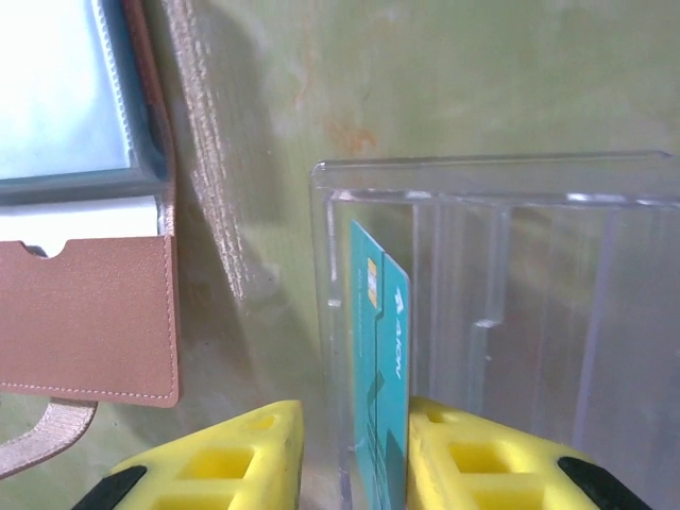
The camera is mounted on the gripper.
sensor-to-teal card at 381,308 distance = 9 cm
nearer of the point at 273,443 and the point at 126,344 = The point at 273,443
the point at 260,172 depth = 13 cm
